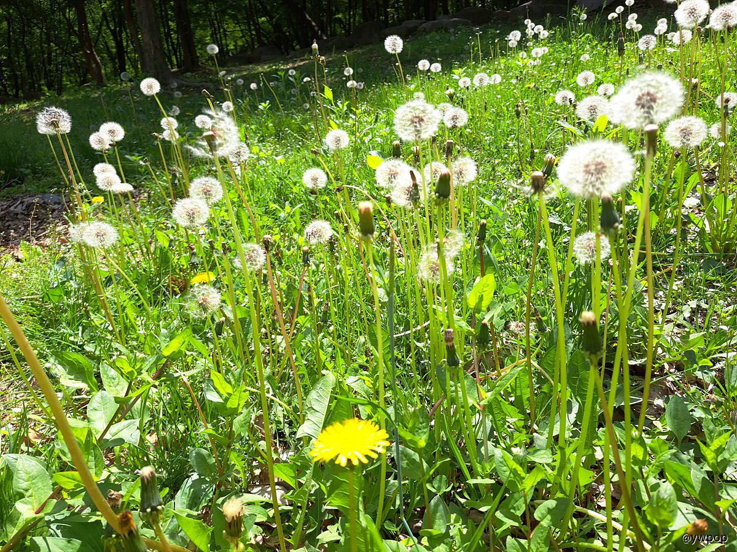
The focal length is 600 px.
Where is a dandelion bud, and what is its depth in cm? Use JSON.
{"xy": [150, 497], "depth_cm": 29.4}
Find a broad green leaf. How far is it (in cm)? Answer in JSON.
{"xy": [317, 407], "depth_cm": 42.9}
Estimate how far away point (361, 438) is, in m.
0.328
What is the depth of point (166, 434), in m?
0.522
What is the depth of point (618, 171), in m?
0.286
